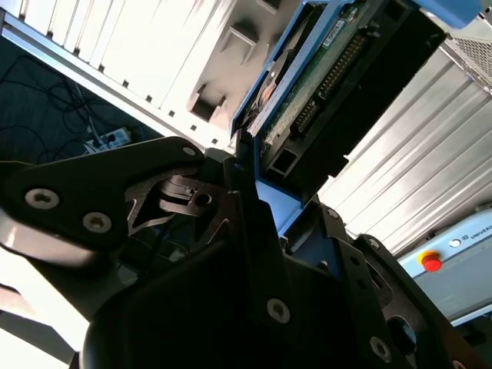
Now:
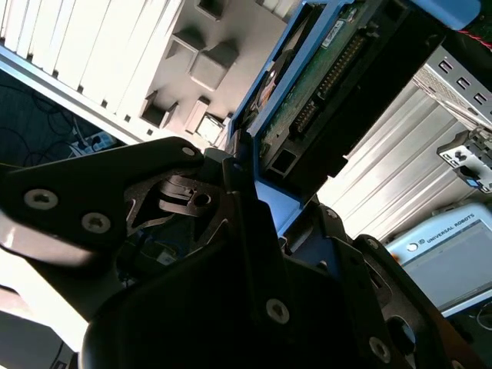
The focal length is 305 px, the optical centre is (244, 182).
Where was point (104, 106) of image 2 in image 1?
[148, 101]
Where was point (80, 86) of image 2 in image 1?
[125, 81]
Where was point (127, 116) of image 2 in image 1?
[172, 111]
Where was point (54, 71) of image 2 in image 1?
[101, 65]
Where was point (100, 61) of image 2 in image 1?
[148, 55]
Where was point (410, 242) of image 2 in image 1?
[452, 238]
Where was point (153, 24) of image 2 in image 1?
[206, 17]
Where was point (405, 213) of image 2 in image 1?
[446, 209]
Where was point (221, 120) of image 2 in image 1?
hidden
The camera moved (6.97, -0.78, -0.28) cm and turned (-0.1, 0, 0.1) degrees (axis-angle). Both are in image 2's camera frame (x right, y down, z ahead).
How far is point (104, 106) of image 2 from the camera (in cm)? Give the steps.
Match in image 1: (148, 101)
Lens distortion: small
With the camera's turn undone = (148, 101) rotated by (0.1, 0, -0.1) degrees = (148, 101)
Parallax in x = 148 − 104 = 44 px
Pixels from centre = 148 − 244 = -96 px
Depth = (focal length × move right − pixels from centre × move ahead) ÷ parallax = (305 × 6.97 − (-96) × (-0.28)) ÷ 44 = (2125.85 − 26.88) ÷ 44 = 2098.97 ÷ 44 = 47.7 cm
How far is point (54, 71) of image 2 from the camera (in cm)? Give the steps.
Match in image 1: (101, 65)
Lens distortion: small
With the camera's turn undone = (101, 65) rotated by (0.1, 0, -0.1) degrees = (101, 65)
Parallax in x = 101 − 54 = 47 px
Pixels from centre = 101 − 244 = -143 px
Depth = (focal length × move right − pixels from centre × move ahead) ÷ parallax = (305 × 6.97 − (-143) × (-0.28)) ÷ 47 = (2125.85 − 40.04) ÷ 47 = 2085.81 ÷ 47 = 44.4 cm
